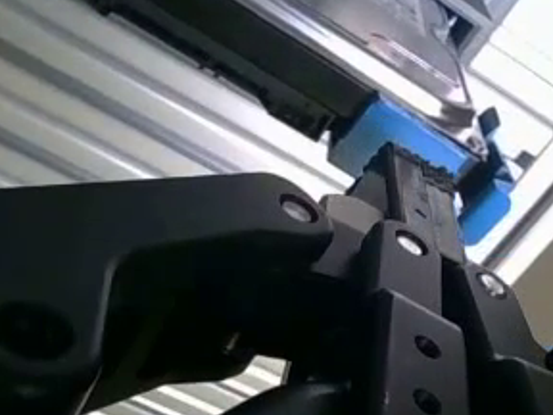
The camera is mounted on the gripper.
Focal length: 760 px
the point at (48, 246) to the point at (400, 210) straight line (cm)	7
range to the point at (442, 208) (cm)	14
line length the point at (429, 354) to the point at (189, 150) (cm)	27
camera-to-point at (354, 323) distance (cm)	11
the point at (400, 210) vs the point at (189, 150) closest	point at (400, 210)
